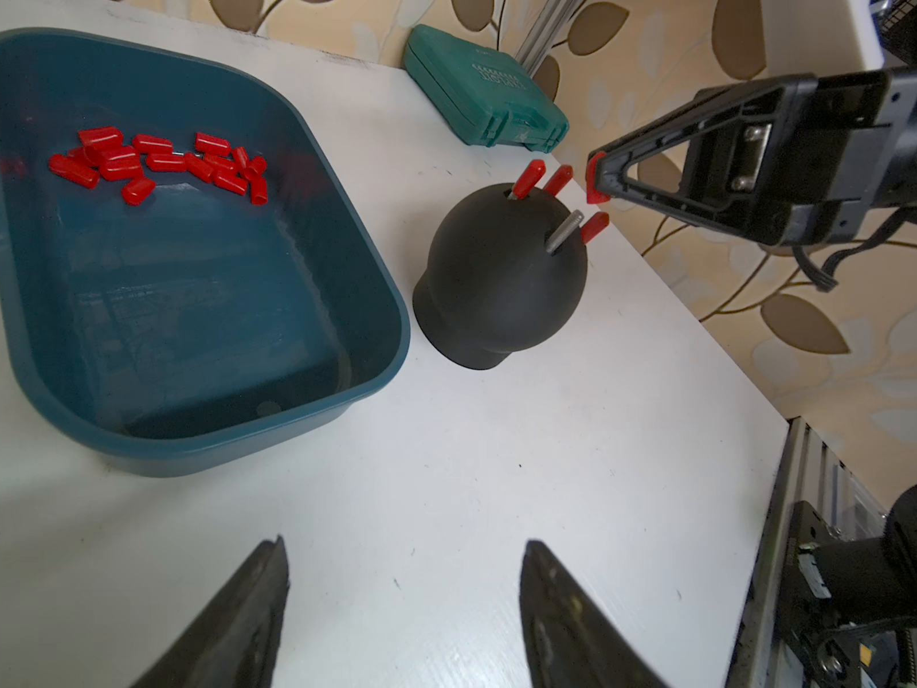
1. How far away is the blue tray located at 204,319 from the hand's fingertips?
My estimate: 7.7 inches.
